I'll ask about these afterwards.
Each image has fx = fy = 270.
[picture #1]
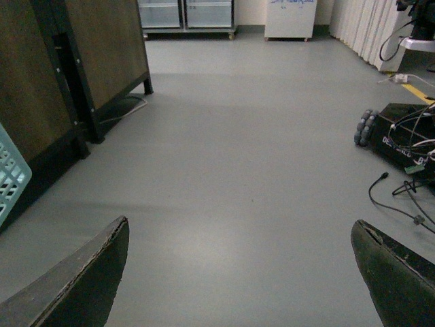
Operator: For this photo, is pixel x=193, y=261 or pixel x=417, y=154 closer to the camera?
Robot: pixel x=193, y=261
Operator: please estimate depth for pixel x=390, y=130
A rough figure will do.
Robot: about 1.00m
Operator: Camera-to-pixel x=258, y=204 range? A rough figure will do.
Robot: about 0.89m
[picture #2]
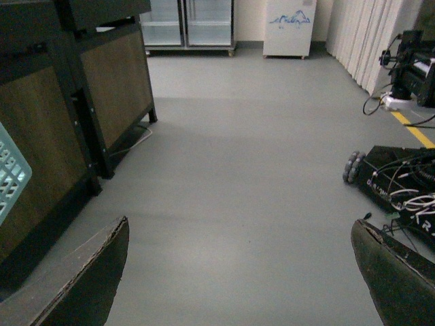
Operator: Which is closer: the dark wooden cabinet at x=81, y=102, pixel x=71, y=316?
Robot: pixel x=71, y=316
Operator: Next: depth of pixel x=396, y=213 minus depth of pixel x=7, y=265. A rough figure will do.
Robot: about 0.18m
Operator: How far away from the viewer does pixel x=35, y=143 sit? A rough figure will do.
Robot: about 0.86m
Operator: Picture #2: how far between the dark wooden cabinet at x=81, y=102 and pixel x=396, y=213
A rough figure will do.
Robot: about 1.23m
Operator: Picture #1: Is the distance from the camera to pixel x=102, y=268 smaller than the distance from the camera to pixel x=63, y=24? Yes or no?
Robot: yes
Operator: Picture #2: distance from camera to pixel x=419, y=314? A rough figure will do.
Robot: about 0.07m
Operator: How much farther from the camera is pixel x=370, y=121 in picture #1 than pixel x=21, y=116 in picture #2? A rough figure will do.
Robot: 0.30m
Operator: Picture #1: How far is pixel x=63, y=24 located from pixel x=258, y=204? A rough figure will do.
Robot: about 0.96m
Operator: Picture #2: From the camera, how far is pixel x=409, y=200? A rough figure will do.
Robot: about 0.91m
